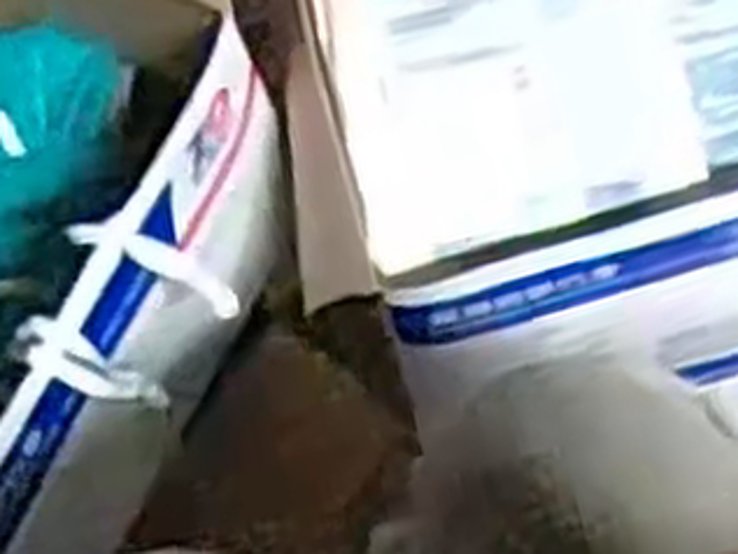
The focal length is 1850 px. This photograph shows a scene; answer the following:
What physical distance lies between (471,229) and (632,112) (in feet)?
0.257

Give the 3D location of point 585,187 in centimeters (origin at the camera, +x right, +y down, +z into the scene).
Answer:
(8.4, -3.5, 71.4)

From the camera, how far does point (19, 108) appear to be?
834 mm

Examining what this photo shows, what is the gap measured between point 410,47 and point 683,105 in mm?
112

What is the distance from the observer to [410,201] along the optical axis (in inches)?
28.40

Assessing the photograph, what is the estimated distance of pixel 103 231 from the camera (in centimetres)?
66.8

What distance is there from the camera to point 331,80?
74.2 centimetres

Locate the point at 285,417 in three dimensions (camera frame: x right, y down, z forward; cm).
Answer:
(-3.7, 6.3, 84.0)

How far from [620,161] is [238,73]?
151 mm

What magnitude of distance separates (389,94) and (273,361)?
16.6cm

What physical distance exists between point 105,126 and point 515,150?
0.645 feet

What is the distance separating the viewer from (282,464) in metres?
0.843

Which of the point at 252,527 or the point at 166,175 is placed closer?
the point at 166,175

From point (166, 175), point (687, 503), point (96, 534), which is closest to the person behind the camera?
point (687, 503)

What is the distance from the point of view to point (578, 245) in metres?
0.708

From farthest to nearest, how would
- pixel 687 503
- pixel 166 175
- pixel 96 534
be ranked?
pixel 96 534 → pixel 166 175 → pixel 687 503

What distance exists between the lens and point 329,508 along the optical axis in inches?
33.41

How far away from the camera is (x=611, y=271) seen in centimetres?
70.1

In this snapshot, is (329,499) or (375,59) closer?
(375,59)

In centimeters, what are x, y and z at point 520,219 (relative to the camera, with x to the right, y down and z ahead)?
(5.9, -2.2, 71.6)

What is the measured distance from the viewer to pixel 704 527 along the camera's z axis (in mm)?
517

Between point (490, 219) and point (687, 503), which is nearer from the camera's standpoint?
point (687, 503)

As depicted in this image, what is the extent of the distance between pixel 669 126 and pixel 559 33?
57 mm
